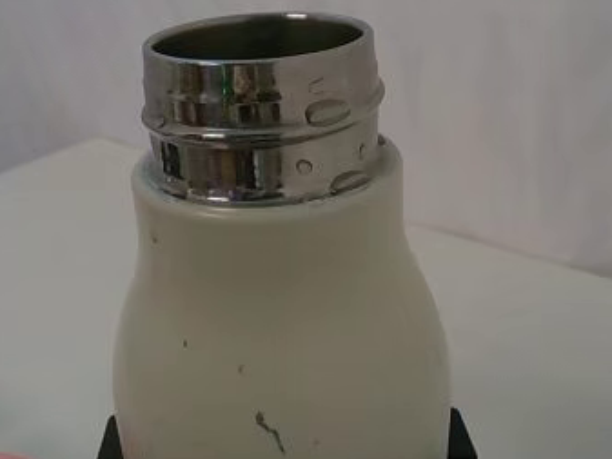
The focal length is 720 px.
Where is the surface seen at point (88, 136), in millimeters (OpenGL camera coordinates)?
(-230, 98, -739)

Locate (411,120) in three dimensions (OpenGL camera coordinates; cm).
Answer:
(7.3, 7.7, -50.5)

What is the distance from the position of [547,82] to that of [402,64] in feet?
0.325

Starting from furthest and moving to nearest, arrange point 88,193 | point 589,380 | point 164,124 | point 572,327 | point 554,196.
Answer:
1. point 88,193
2. point 554,196
3. point 572,327
4. point 589,380
5. point 164,124

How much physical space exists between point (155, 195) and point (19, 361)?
34.2 cm

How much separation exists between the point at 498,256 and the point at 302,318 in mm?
406

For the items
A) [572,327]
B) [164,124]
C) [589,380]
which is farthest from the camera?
[572,327]

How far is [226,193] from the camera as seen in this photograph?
11.3 cm

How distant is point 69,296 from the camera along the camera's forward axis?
48.4 cm

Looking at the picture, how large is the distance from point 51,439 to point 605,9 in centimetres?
37.6

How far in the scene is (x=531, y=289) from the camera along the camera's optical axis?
462 mm

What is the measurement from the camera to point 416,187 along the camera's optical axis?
525mm

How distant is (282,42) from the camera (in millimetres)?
142

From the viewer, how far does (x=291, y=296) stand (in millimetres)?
118

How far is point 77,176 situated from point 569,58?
460 mm

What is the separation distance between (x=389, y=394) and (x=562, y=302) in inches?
13.74

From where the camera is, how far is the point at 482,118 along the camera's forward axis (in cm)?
47.2

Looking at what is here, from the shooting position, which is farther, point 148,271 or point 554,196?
point 554,196

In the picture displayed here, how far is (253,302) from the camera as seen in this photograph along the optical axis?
0.118 meters

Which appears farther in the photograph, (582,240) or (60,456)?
(582,240)

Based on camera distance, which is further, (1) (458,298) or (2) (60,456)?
(1) (458,298)

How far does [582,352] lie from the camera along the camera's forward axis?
403 mm

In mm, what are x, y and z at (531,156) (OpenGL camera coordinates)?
(143, 47, -463)
